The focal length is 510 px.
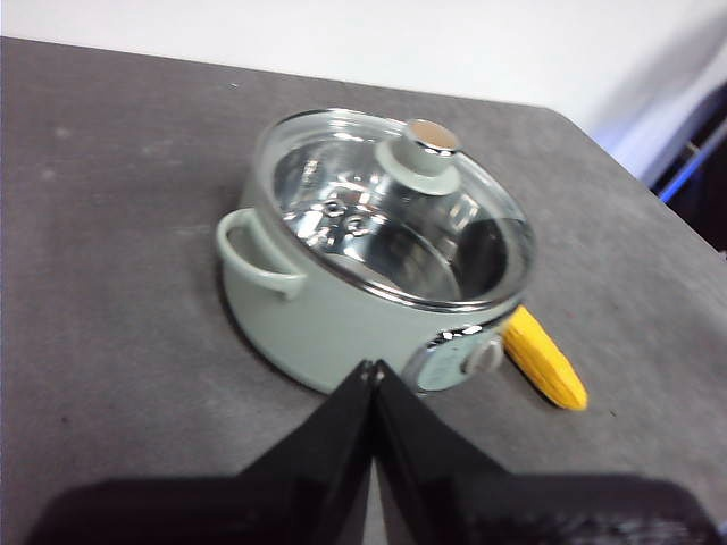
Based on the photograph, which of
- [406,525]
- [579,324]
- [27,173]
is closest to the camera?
[406,525]

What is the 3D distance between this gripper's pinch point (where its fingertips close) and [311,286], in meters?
0.205

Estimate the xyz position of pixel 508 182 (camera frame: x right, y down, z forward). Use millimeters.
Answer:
(215, -144, 814)

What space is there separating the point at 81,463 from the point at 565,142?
3.222 feet

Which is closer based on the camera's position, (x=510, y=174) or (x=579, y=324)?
(x=579, y=324)

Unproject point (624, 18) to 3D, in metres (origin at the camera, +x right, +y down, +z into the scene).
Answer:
(0.512, -0.517, 1.051)

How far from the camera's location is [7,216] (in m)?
0.437

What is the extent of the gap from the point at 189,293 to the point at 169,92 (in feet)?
1.134

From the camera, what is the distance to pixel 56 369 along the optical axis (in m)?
0.359

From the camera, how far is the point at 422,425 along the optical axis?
0.094 metres

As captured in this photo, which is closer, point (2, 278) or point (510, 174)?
point (2, 278)

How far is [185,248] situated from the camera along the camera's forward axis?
0.481 meters

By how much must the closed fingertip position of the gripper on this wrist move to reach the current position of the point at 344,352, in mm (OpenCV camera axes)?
(-19, 28, 223)

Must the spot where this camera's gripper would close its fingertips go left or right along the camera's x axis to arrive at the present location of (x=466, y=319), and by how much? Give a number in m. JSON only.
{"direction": "right", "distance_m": 0.064}

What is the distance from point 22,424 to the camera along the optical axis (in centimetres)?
32.6

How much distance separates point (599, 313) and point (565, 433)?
0.698ft

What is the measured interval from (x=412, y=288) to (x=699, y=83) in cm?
127.5

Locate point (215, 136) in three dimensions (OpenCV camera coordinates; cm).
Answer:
(-19.0, -16.6, 62.8)

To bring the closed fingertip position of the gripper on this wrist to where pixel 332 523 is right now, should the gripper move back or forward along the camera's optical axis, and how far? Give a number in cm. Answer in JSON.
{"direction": "back", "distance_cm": 5.4}

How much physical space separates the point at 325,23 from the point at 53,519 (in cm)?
84.5

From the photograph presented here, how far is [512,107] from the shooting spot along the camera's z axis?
3.537 ft

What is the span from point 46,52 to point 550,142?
32.72 inches

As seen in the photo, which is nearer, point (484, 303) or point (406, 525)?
point (406, 525)

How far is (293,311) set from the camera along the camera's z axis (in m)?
0.352

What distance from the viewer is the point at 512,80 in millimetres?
1058

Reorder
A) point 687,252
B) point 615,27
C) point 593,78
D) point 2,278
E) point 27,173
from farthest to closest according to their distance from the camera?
1. point 593,78
2. point 615,27
3. point 687,252
4. point 27,173
5. point 2,278

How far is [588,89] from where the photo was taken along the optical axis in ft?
3.884
